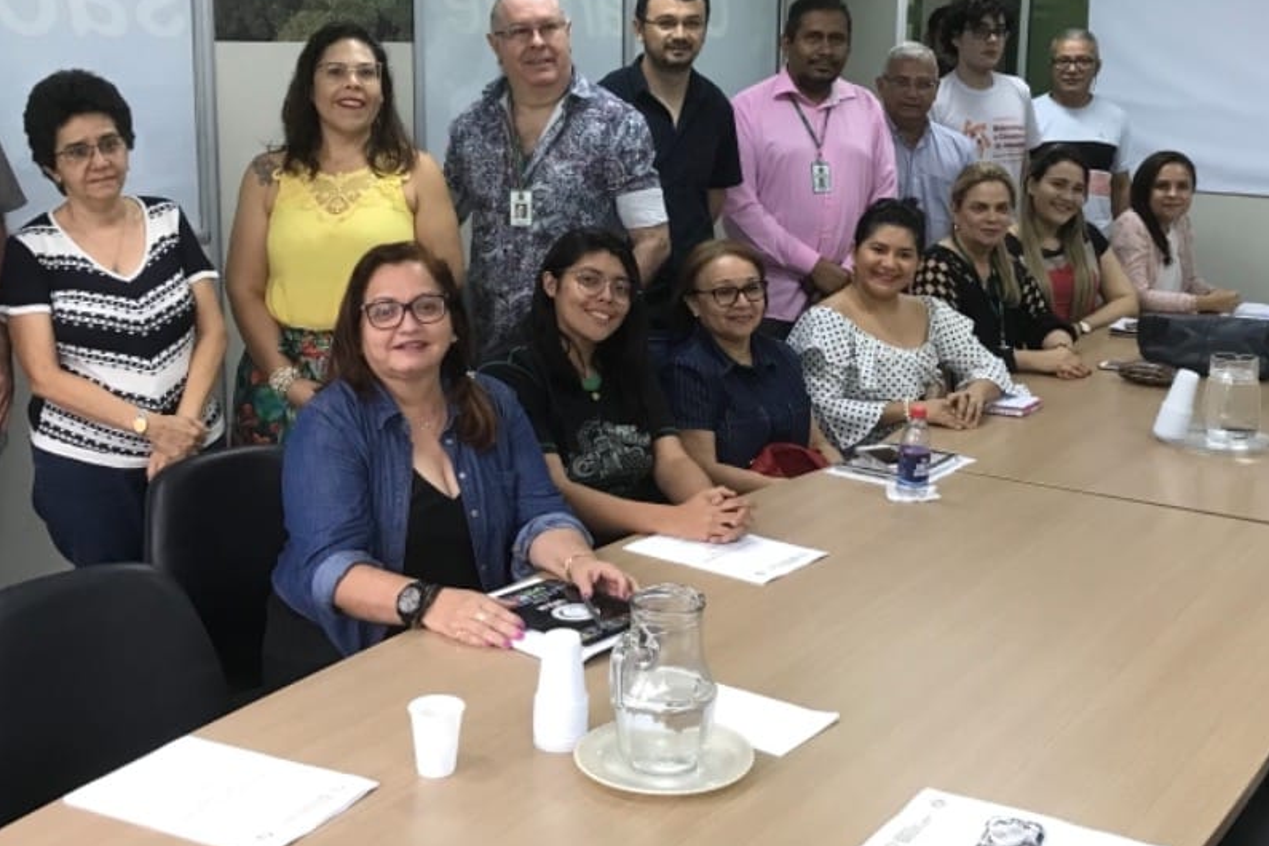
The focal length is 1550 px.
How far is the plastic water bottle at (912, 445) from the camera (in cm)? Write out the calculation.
Edges: (912, 401), (912, 501)
True size ≈ 20.5 cm
Size in pixels = 501 - 401 = 100 px
Depth = focal length * true size / size in pixels = 1550 * 20.5 / 100 = 317.8 cm
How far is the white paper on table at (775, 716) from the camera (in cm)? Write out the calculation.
Edges: (716, 689), (838, 720)
True size ≈ 16.8 cm
Size in pixels = sqrt((838 - 716)^2 + (720 - 689)^2) = 126 px
Depth = focal length * true size / size in pixels = 1550 * 16.8 / 126 = 206.7 cm
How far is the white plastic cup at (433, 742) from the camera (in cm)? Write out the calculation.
Edges: (436, 693), (436, 780)
True size ≈ 10.5 cm
Size in pixels = 780 - 693 = 87 px
Depth = focal length * true size / size in pixels = 1550 * 10.5 / 87 = 187.1 cm
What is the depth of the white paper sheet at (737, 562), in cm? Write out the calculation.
Edges: (624, 545), (825, 552)
True size ≈ 35.6 cm
Size in pixels = sqrt((825 - 624)^2 + (552 - 545)^2) = 201 px
Depth = focal length * true size / size in pixels = 1550 * 35.6 / 201 = 274.5 cm
